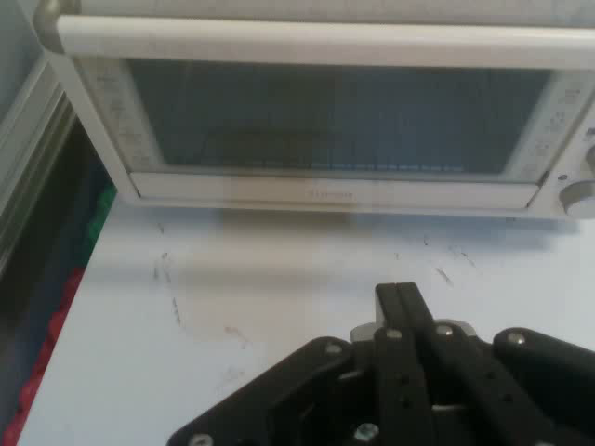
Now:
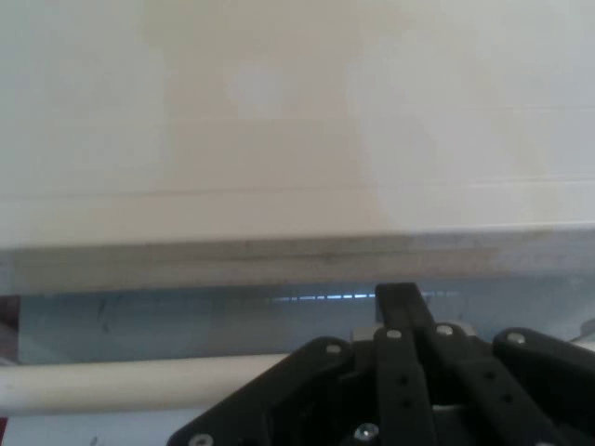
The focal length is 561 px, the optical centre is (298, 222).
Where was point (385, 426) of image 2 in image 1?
on the gripper
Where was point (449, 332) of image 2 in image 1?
on the gripper
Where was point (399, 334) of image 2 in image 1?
on the gripper
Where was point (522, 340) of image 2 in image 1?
on the gripper
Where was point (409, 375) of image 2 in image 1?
on the gripper
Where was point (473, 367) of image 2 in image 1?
on the gripper
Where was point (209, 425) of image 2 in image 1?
on the gripper
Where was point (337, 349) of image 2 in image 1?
on the gripper
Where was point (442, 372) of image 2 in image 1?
on the gripper
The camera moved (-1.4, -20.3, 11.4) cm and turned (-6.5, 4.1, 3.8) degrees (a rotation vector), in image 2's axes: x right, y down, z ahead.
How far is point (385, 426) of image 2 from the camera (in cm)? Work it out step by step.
Match in image 1: it moves with the camera, so can't triangulate
Depth by eye ≈ 9.7 cm
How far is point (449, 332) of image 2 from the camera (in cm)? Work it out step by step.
Match in image 1: it moves with the camera, so can't triangulate
Depth by eye ≈ 13.8 cm
